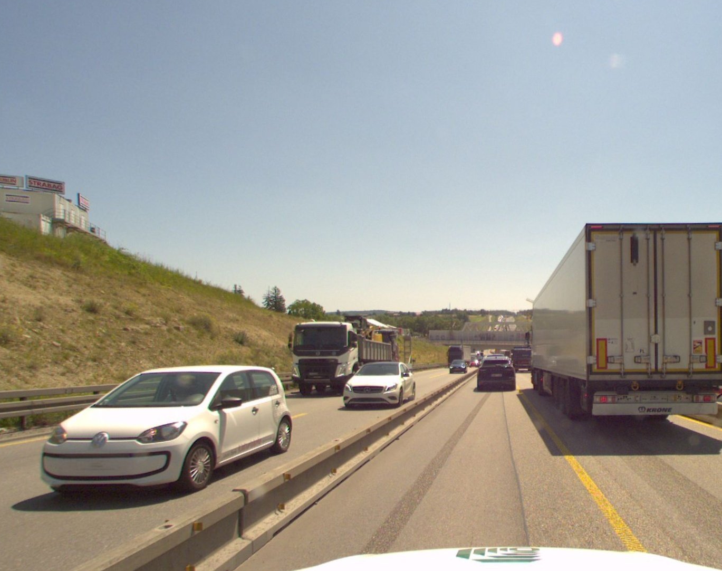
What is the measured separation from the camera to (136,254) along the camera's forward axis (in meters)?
40.9

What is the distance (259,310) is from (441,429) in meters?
41.8

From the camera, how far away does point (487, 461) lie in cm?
689

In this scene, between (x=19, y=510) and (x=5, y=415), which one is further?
(x=5, y=415)

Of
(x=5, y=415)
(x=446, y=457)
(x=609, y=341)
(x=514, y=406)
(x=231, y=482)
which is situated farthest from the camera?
(x=514, y=406)

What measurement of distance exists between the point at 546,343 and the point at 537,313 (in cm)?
354

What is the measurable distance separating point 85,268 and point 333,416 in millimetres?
23115

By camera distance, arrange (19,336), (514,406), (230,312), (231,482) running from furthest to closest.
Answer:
1. (230,312)
2. (19,336)
3. (514,406)
4. (231,482)

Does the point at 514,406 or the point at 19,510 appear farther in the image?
the point at 514,406

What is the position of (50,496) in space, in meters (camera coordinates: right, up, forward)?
(-3.40, -2.42, 6.67)

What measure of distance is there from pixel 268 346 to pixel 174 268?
9595mm

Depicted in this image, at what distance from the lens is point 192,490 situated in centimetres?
644

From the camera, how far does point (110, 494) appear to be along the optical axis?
6.54m

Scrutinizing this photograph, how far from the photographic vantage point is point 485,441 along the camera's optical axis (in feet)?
28.4

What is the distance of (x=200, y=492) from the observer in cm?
626

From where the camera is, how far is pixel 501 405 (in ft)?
50.3

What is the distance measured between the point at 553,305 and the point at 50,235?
30.6m

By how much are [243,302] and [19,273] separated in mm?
22753

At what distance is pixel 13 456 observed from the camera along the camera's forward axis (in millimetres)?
9673

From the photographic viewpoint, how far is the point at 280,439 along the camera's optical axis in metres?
8.54

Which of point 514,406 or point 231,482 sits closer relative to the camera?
point 231,482

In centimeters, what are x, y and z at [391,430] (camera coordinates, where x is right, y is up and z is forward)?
(60, -263, 940)

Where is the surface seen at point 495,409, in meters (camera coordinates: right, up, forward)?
(3.90, -3.49, 14.08)
